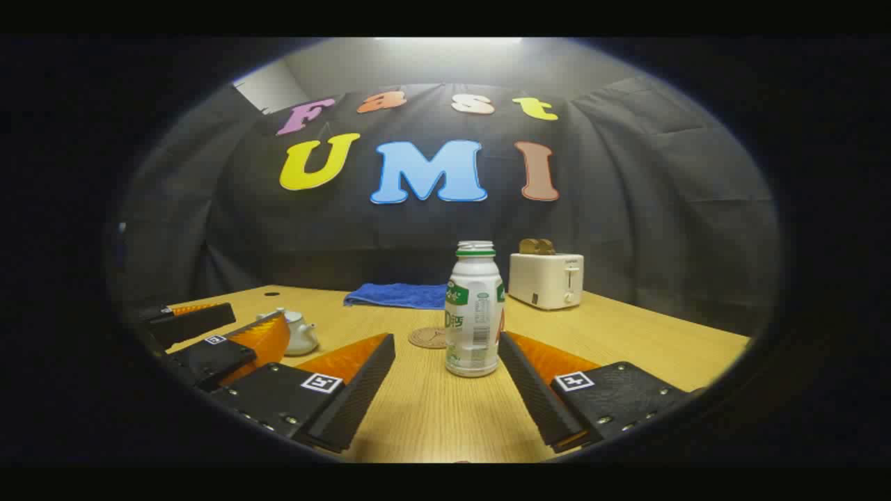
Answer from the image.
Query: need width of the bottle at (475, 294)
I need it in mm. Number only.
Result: 55
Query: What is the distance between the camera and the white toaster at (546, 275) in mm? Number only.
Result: 450
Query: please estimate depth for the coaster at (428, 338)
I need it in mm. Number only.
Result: 342
